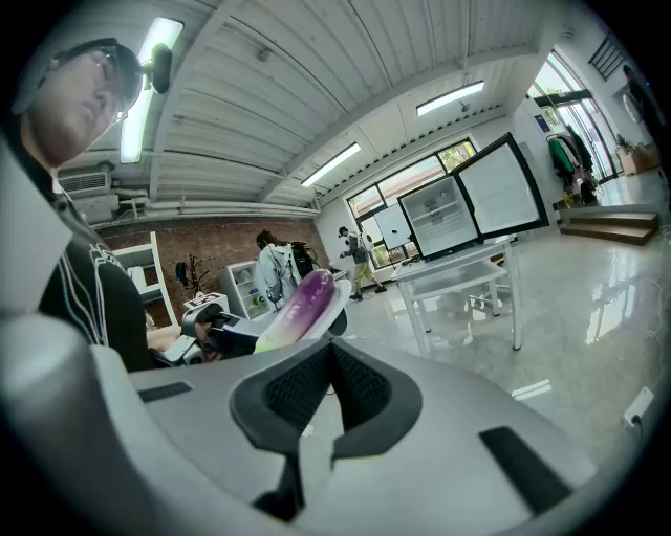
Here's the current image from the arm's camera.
Where in the image do you see the brick wall, and how far from the camera (in meters)? Don't guess: give "None" if it isn't shown. 211,239, 2.3 m
